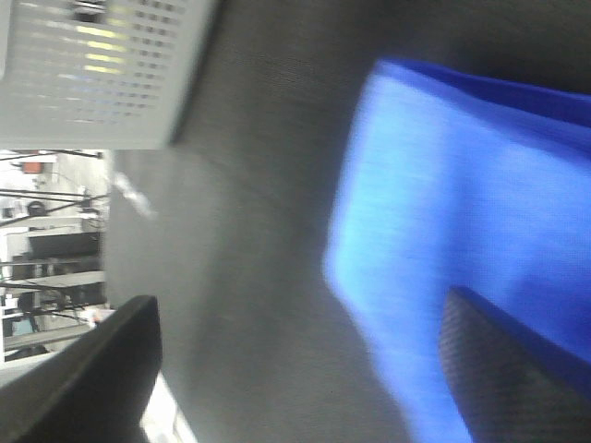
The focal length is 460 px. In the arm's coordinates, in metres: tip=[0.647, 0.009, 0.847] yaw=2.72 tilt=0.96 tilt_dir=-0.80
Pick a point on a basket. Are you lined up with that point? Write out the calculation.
Basket: pixel (102, 65)
Spot straight below the gripper: (500, 276)
Gap right in the image ≈ -0.265 m
Gap up in the image ≈ 0.120 m
Image right, in the arm's axes = (cos(yaw), sin(yaw)) = (cos(2.72), sin(2.72)) = (-0.912, 0.409)
Image up, in the arm's axes = (-sin(yaw), cos(yaw)) = (-0.409, -0.912)
Move = gap right × image right + gap up × image up = -0.265 × (-0.912, 0.409) + 0.120 × (-0.409, -0.912) = (0.193, -0.218) m
Target = tip + move = (0.647, 0.009) + (0.193, -0.218) = (0.840, -0.209) m
Distance to move = √(0.193² + (-0.218)²) = 0.291 m
Lined up (within 0.02 m)? 0.291 ≥ 0.02, so no
